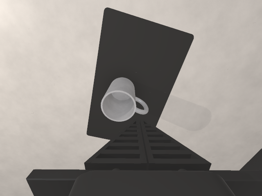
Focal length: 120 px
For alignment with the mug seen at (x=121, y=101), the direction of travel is left.
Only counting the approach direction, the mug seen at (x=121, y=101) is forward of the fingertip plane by 17.3 centimetres.
